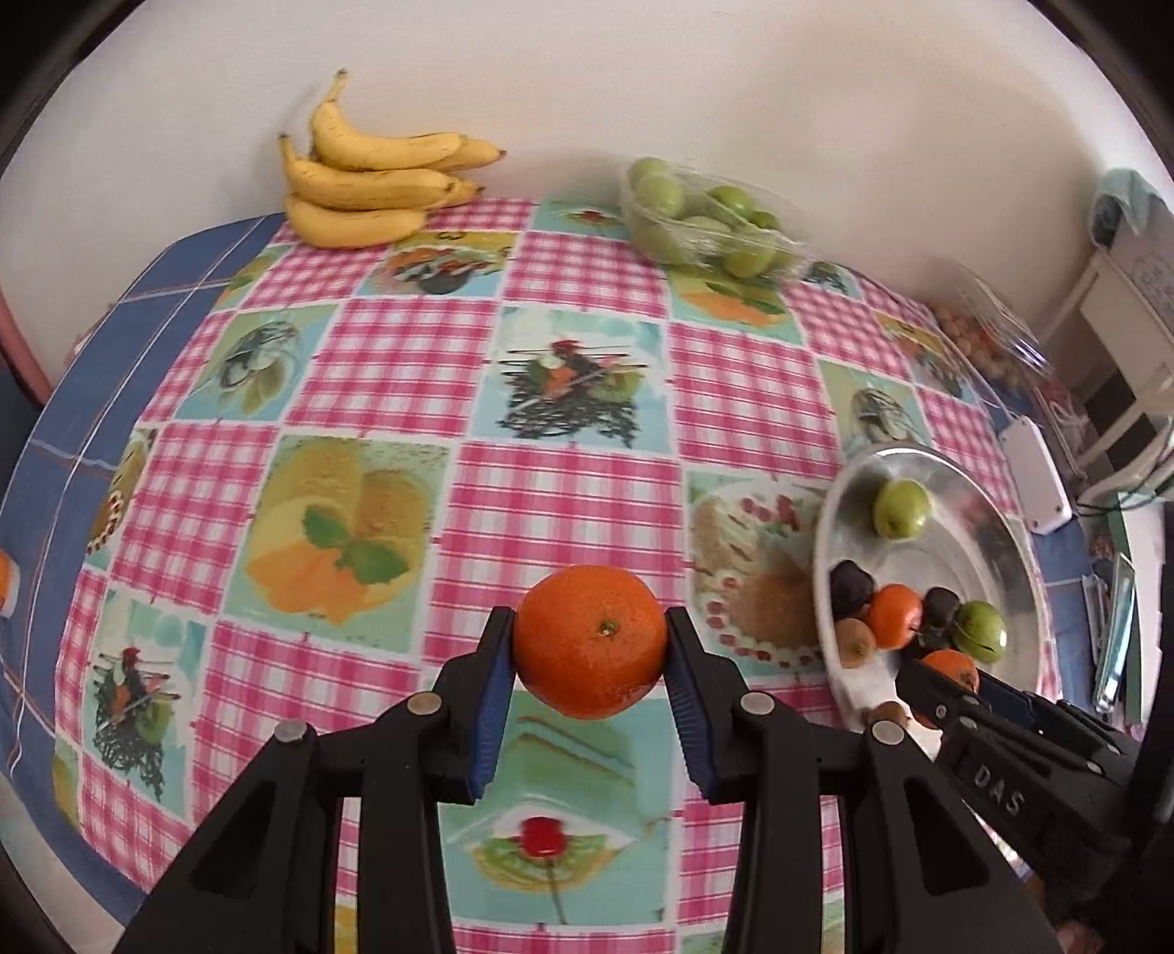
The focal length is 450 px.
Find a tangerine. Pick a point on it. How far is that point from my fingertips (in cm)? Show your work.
Where the fingertips would meet: at (584, 622), depth ≈ 13.1 cm
Tangerine: at (588, 630), depth ≈ 9.6 cm
Ahead = object depth - fingertip depth = 9.6 - 13.1 = -3.5 cm
Right of the fingertips ≈ 0.1 cm
Down from the fingertips ≈ -0.7 cm
Straight-line distance = sqrt(ahead^2 + right^2 + down^2) = sqrt((-3.5)^2 + 0.1^2 + (-0.7)^2) = 3.6 cm
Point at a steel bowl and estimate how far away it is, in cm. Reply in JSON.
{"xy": [968, 551], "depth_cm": 24.7}
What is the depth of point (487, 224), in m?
0.365
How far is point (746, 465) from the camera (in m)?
0.258
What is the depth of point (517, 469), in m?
0.239
